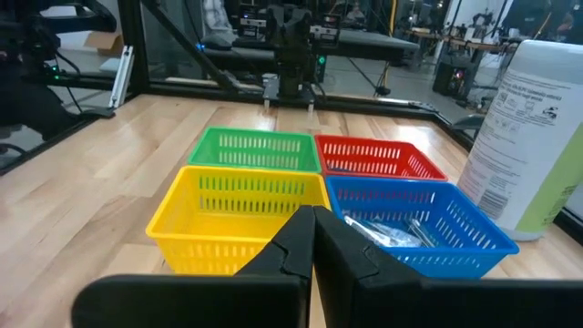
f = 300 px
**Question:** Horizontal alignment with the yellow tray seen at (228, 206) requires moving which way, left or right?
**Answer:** I'm going with left.

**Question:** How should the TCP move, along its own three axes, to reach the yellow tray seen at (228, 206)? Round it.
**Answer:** The hand-frame displacement from the fingertips to the yellow tray seen at (228, 206) is 8 cm left, 11 cm down and 20 cm forward.

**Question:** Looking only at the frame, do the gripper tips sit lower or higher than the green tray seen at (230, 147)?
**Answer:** In the frame, the gripper tips appear lower than the green tray seen at (230, 147).

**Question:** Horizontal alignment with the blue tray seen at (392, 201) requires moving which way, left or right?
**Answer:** I'm going with right.

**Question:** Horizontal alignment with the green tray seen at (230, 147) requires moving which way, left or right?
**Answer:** I'm going with left.

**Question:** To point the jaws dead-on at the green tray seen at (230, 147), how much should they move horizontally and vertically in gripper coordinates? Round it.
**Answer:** The in-plane displacement from the gripper axis to the green tray seen at (230, 147) amounts to 10 cm left and 7 cm down.

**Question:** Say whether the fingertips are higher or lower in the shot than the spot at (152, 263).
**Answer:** In the shot, the fingertips appear higher than the spot at (152, 263).

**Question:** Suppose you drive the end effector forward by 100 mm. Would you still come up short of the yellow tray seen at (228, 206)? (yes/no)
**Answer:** yes

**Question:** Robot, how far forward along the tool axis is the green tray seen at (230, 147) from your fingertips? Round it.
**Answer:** The green tray seen at (230, 147) is 32 cm ahead.

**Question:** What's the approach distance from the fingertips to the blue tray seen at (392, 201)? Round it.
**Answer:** 21 cm forward.

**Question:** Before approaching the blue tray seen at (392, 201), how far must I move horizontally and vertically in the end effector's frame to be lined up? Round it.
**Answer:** The alignment correction needed for the blue tray seen at (392, 201) in the gripper frame is 11 cm right and 10 cm down.

